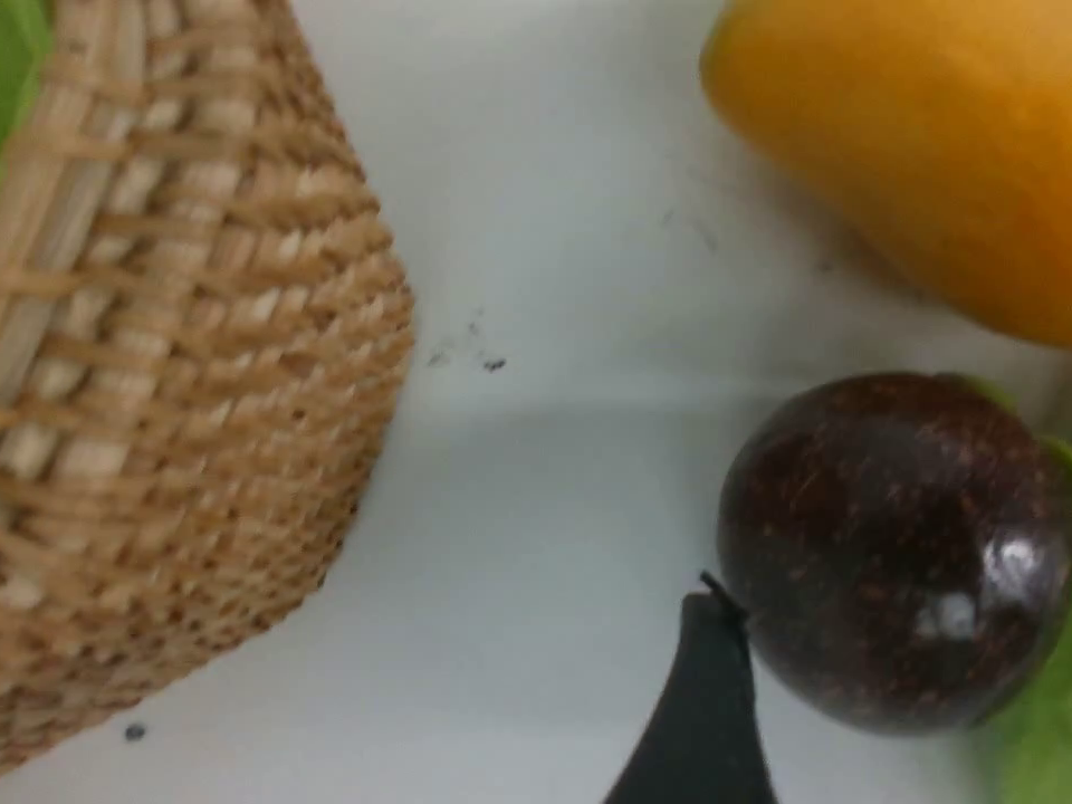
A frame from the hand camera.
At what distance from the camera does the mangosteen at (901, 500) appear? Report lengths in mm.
163 mm
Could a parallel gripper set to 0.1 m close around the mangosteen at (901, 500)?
yes
